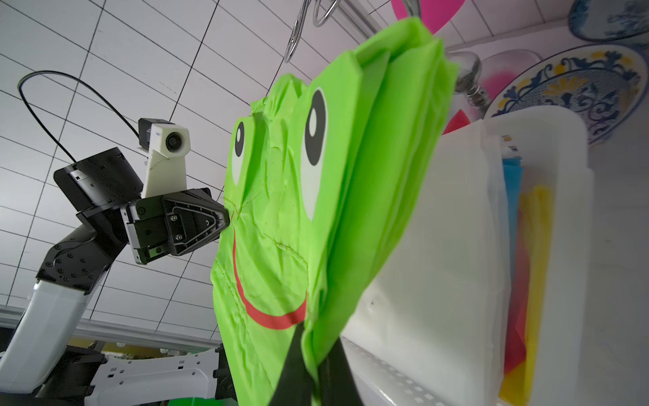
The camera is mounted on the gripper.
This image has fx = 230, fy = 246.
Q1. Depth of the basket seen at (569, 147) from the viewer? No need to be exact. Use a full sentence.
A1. The basket seen at (569, 147) sits 17cm from the camera.

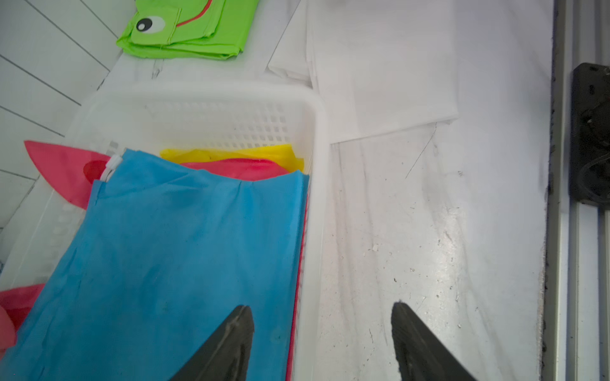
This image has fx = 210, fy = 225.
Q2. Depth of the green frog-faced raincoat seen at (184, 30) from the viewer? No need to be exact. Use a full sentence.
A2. The green frog-faced raincoat seen at (184, 30) sits 36cm from the camera.

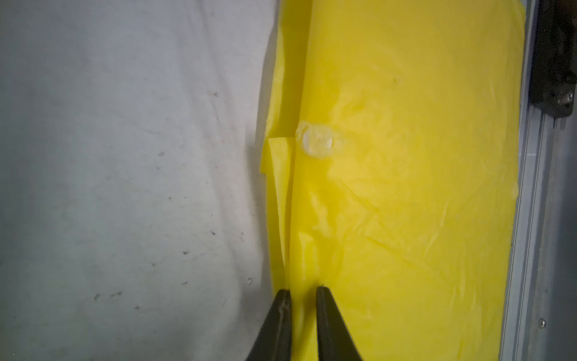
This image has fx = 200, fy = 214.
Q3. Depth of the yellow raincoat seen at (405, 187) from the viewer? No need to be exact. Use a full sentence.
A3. The yellow raincoat seen at (405, 187) sits 12cm from the camera.

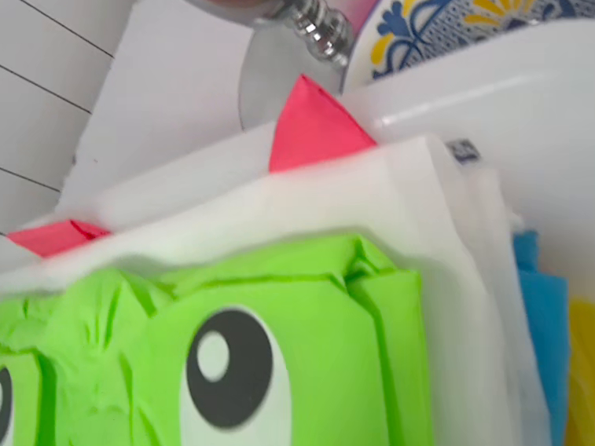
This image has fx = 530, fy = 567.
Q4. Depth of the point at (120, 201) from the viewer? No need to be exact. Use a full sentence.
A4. The point at (120, 201) sits 22cm from the camera.

